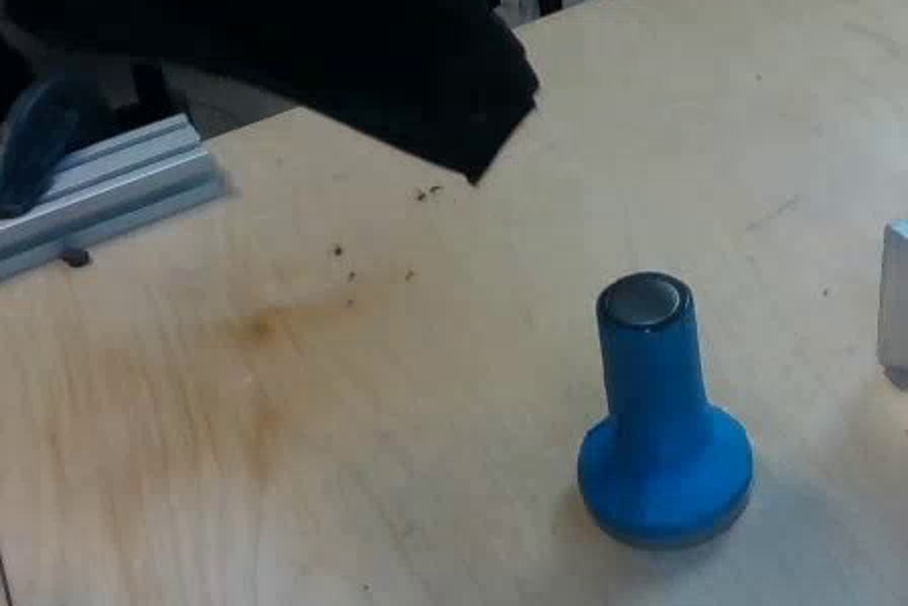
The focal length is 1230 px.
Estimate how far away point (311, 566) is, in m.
0.360
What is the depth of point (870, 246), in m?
0.432
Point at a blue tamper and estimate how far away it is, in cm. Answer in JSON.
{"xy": [665, 465], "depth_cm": 33.9}
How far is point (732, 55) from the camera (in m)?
0.538
